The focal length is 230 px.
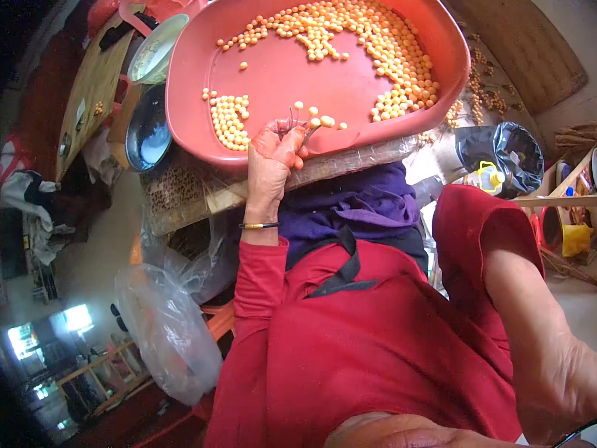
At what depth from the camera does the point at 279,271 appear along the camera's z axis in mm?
348

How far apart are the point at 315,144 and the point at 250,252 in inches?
7.52

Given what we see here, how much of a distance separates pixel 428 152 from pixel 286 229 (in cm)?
63.5

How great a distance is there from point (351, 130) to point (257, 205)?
18.7cm

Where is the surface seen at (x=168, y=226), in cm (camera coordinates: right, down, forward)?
(-29.8, 0.6, 46.2)

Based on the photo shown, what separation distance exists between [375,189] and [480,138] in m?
0.509

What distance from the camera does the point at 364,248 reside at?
373 millimetres

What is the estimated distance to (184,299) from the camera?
614 millimetres

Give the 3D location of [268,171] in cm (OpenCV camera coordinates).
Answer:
(-3.8, -6.4, 27.7)

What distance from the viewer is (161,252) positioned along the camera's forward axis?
75.2cm

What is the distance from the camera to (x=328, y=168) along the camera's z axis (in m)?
0.360

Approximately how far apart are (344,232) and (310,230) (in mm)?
102

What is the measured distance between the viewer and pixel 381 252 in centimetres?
36.5

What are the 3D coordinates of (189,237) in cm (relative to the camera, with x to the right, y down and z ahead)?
(-38.9, 4.6, 75.3)

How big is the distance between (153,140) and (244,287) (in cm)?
40.4

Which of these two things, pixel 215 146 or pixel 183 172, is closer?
pixel 215 146

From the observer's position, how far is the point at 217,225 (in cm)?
64.8

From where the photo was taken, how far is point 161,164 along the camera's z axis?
1.439ft

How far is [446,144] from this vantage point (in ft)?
2.348
